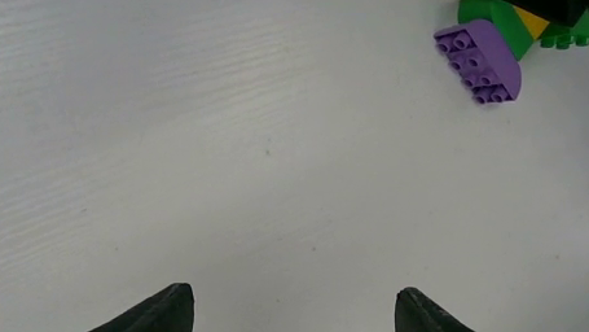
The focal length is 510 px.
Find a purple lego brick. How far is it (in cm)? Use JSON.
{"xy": [474, 46], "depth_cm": 32.1}
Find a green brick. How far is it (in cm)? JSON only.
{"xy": [474, 7], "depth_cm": 32.3}
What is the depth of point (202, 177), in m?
0.28
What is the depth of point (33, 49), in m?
0.24
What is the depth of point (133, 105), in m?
0.26
